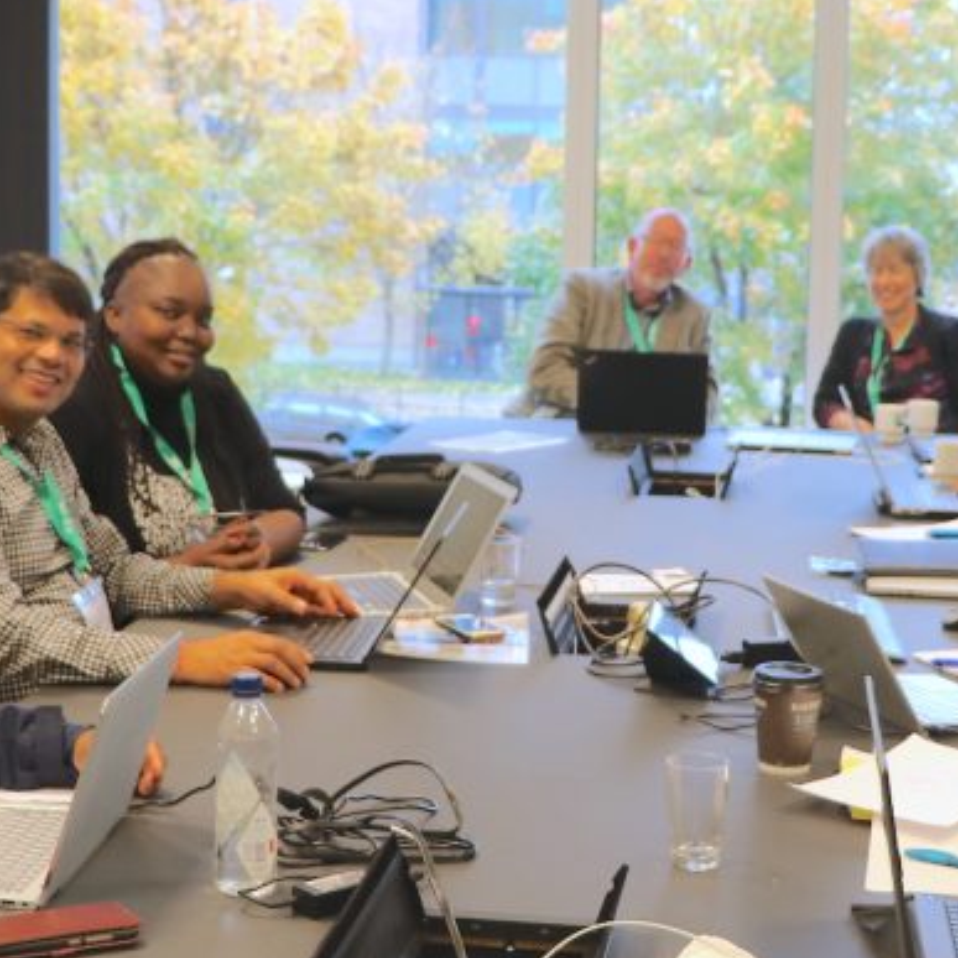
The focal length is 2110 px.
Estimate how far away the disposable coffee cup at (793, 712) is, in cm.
275.6
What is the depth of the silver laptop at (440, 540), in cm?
351.2
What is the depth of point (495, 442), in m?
5.838
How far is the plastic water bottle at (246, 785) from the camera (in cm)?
228.1
